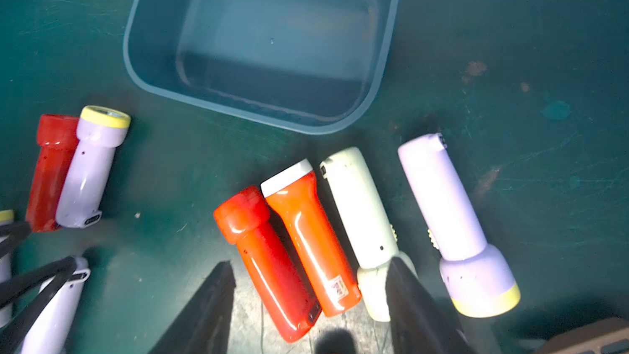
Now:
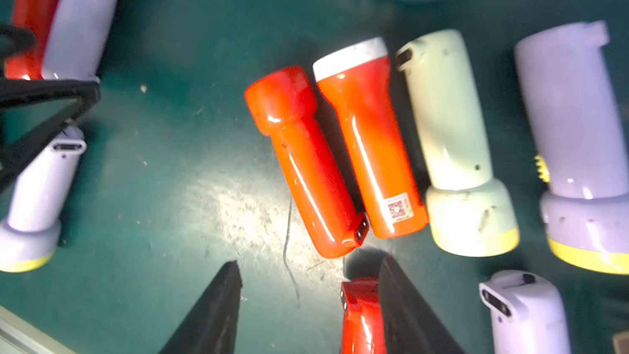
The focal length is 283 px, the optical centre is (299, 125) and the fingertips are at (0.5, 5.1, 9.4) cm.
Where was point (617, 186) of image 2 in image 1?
[476, 247]
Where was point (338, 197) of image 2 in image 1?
[292, 287]
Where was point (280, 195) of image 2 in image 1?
[252, 292]
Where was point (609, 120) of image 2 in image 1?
[460, 199]
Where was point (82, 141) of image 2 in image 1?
[86, 269]
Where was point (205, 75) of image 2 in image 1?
[185, 197]
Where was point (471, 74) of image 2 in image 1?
[369, 178]
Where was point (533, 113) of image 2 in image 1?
[415, 200]
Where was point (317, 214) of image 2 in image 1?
[277, 306]
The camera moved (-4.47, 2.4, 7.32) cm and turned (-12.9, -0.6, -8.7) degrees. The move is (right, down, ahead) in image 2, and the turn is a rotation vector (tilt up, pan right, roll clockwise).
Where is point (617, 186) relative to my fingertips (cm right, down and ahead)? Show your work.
Match in image 1: (476, 247)
Lens distortion: small
Without the rotation = (476, 247) rotated by (12.9, 0.6, 8.7) degrees = (452, 201)
Shift in x = 452 - 617 = -165 px
Pixels from centre = 452 - 299 = 153 px
Depth = (focal length × move right - pixels from centre × move ahead) / shift = (283 × (-4.47) - 153 × 7.32) / (-165) = (-1265.01 - 1119.96) / (-165) = -2384.97 / (-165) = 14.5 cm
Right of the camera ≈ 16.4 cm
Down from the camera ≈ 2.9 cm
Offset = (right, down, depth) - fingertips = (16.4, 2.9, 14.5) - (0.5, 5.1, 9.4) = (15.9, -2.2, 5.1) cm
Between the fingers? no
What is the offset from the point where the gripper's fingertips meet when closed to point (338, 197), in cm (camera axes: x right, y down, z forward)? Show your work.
Match in image 1: (292, 287)
Lens distortion: small
Without the rotation = (292, 287) rotated by (12.9, 0.6, 8.7) degrees = (278, 209)
Shift in x = 278 - 338 = -60 px
Pixels from centre = 278 - 299 = -21 px
Depth = (focal length × move right - pixels from centre × move ahead) / shift = (283 × (-4.47) - (-21) × 7.32) / (-60) = (-1265.01 - (-153.72)) / (-60) = -1111.29 / (-60) = 18.5 cm
Right of the camera ≈ 2.6 cm
Down from the camera ≈ 4.4 cm
Offset = (right, down, depth) - fingertips = (2.6, 4.4, 18.5) - (0.5, 5.1, 9.4) = (2.1, -0.7, 9.1) cm
Between the fingers? no
